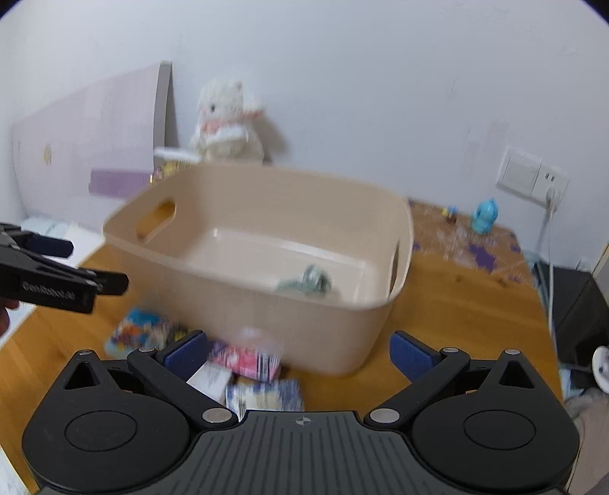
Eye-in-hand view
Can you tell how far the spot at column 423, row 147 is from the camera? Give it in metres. 0.505 metres
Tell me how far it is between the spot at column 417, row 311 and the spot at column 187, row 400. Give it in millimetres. 323 millimetres
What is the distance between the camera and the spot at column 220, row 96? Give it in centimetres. 47.0 centimetres
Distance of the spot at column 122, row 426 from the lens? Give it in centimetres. 4.6 centimetres
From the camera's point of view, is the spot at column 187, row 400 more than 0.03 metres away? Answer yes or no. yes
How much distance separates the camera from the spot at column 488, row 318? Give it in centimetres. 32.6 centimetres
